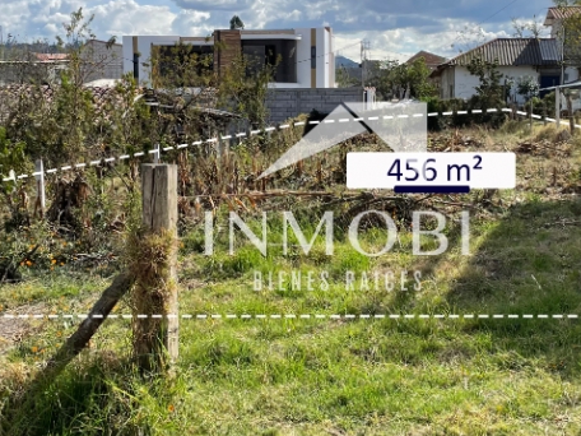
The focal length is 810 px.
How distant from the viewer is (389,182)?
10126 millimetres

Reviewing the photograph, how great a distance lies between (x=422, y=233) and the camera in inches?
355

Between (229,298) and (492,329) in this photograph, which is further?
(229,298)

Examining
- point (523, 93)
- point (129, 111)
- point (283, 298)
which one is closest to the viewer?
point (283, 298)

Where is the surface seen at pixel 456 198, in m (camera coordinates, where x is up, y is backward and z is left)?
(0.25, -9.97, -2.08)

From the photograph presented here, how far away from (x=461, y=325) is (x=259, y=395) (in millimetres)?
1802

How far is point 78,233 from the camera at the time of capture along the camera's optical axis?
908cm

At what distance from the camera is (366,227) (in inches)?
364

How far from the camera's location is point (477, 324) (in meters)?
5.90

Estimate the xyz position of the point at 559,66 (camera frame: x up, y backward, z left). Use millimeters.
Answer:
(8388, -43985, -14990)

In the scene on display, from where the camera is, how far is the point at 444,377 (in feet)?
16.5

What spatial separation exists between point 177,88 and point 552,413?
11.5 meters

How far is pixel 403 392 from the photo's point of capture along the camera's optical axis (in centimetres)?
481

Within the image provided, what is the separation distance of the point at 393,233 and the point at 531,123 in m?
12.4

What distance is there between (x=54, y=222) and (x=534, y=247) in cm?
524

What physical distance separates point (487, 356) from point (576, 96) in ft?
86.7

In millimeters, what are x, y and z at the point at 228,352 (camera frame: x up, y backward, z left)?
(-896, -5480, 404)

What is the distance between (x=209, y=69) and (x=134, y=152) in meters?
6.92

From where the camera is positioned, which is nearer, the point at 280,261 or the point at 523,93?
the point at 280,261

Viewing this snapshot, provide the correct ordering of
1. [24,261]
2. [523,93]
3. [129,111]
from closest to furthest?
[24,261], [129,111], [523,93]

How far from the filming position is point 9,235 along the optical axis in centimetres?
863

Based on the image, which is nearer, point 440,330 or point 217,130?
point 440,330

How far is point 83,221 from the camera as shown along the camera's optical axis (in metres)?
9.06
